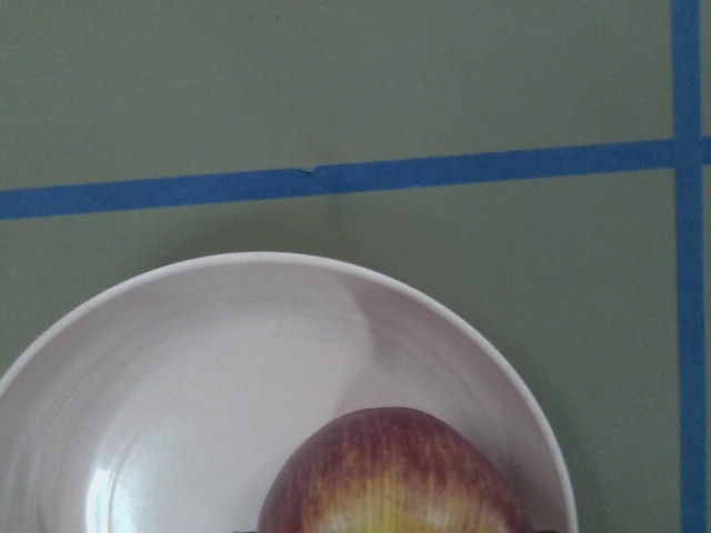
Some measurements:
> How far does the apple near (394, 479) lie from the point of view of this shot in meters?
0.137 meters
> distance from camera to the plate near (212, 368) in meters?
0.174 meters
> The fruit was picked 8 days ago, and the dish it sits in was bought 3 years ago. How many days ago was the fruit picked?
The fruit was picked 8 days ago.
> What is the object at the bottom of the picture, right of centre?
An apple
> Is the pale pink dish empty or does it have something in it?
It has something in it.
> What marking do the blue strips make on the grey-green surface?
Crossing straight lines
